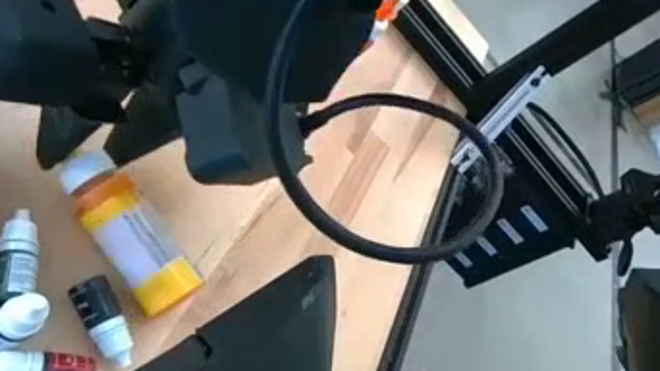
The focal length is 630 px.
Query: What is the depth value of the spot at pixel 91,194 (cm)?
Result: 34.3 centimetres
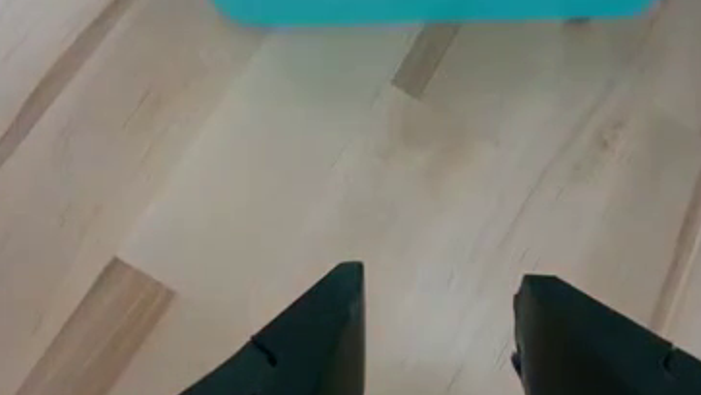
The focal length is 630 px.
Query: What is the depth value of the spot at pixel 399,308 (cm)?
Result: 20.2 centimetres
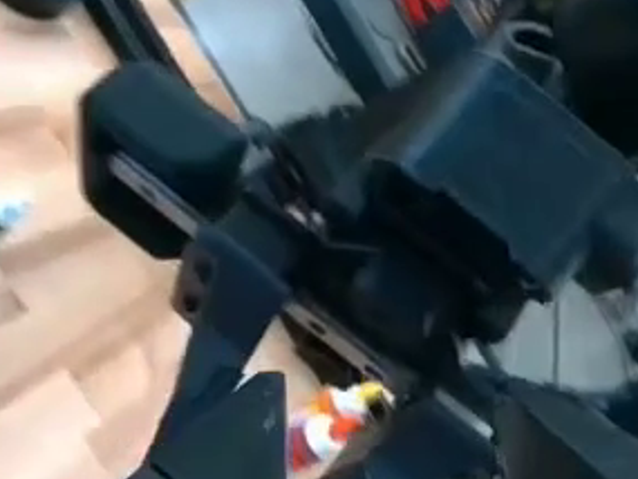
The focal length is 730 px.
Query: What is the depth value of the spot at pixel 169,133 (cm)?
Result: 18.9 centimetres
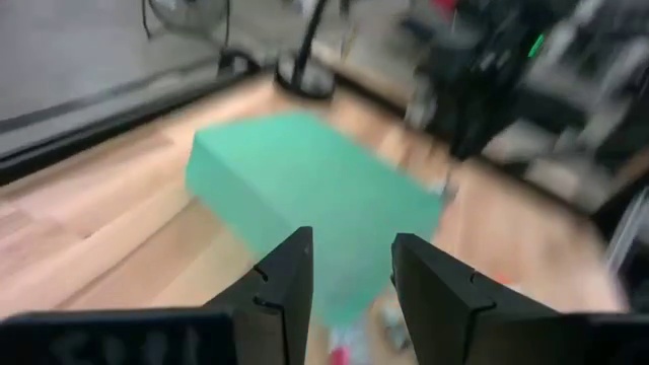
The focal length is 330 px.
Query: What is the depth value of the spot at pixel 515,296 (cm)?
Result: 6.5 centimetres
